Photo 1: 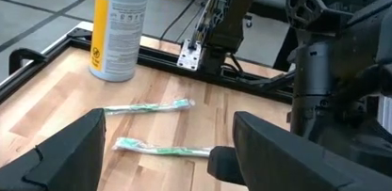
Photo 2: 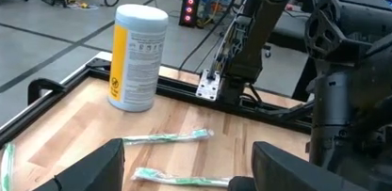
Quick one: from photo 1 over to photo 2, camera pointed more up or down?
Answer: up
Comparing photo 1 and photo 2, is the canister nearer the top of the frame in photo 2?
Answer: no
